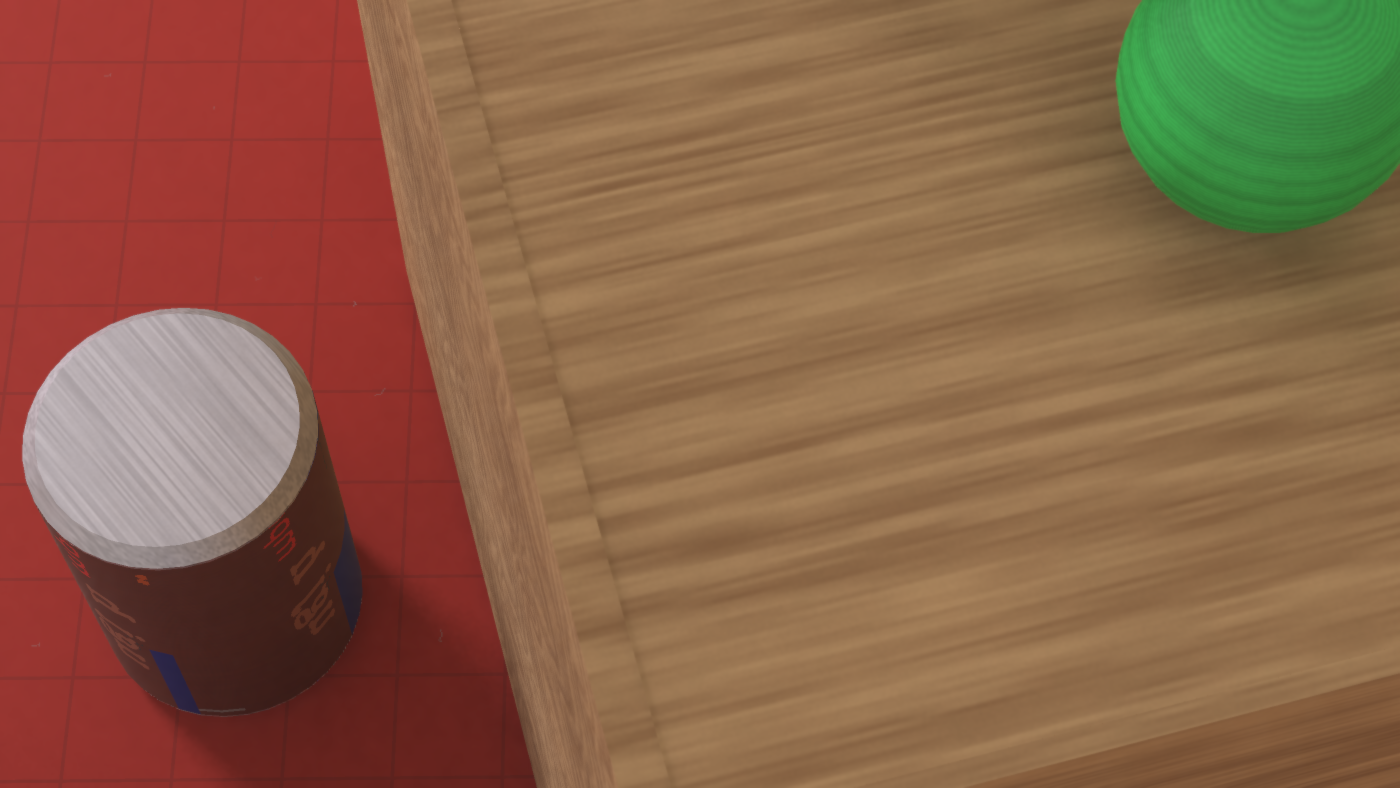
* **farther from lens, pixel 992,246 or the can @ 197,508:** can @ 197,508
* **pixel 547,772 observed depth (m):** 0.57
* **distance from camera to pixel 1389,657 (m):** 0.35
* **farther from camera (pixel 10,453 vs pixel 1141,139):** pixel 10,453
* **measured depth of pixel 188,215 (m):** 0.76
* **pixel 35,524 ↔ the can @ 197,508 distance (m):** 0.14
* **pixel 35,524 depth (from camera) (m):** 0.71
